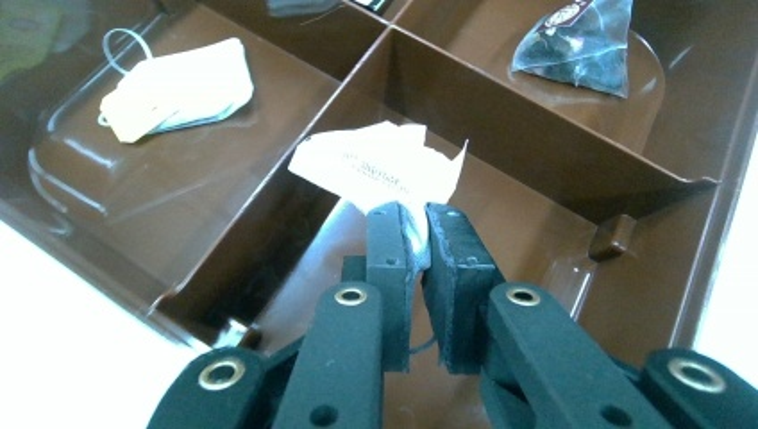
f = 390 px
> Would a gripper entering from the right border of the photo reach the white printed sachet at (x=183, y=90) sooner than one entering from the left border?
No.
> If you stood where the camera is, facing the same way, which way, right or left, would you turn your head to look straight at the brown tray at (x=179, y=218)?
Left.
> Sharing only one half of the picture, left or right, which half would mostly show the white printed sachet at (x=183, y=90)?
Left.
